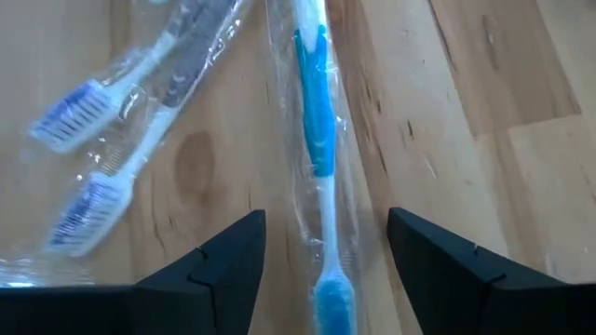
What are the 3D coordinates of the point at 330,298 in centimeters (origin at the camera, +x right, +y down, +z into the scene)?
(0.8, 4.0, 9.2)

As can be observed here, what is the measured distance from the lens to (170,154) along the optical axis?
0.121 m

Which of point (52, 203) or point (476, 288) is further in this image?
point (52, 203)

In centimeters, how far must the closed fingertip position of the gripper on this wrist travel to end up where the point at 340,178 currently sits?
1.6

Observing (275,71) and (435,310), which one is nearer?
(435,310)

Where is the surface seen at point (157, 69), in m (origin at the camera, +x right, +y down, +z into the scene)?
(-0.062, -0.041, 0.127)

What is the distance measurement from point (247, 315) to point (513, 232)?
96 mm

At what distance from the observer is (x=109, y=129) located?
125 mm

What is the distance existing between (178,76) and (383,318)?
0.122 m

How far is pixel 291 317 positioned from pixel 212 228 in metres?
0.043

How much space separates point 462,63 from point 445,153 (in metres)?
0.039

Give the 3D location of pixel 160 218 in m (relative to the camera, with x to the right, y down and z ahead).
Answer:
(-0.056, 0.020, 0.116)

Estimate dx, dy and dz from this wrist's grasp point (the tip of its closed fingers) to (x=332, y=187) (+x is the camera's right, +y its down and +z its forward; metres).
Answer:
(0.000, -0.011, 0.003)

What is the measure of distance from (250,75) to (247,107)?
0.047 feet

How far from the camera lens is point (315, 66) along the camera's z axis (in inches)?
4.59

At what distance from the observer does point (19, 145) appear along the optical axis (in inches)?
4.97

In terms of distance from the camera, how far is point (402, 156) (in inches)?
4.56

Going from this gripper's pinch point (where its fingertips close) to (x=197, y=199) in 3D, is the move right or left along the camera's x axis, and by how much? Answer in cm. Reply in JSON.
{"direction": "left", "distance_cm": 5.2}

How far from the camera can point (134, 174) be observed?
0.118 metres

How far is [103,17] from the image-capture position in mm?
137

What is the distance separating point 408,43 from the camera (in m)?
0.126

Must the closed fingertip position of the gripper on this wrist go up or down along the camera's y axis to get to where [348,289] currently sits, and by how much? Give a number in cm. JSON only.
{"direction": "down", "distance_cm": 2.0}

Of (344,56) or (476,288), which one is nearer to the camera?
(476,288)

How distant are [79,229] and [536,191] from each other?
164 millimetres

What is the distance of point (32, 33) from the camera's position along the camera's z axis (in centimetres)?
13.8
